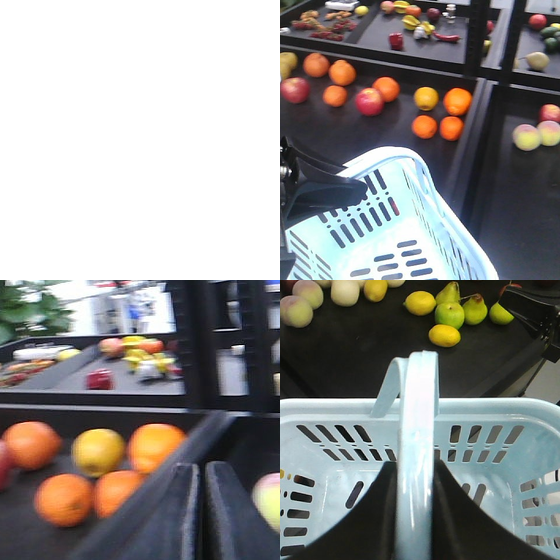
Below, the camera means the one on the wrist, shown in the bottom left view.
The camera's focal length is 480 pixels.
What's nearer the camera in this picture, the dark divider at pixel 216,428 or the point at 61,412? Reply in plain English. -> Looks like the dark divider at pixel 216,428.
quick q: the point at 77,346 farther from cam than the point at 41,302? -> no
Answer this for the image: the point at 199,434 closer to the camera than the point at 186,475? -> no
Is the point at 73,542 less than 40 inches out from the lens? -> yes
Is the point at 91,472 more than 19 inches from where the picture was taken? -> yes
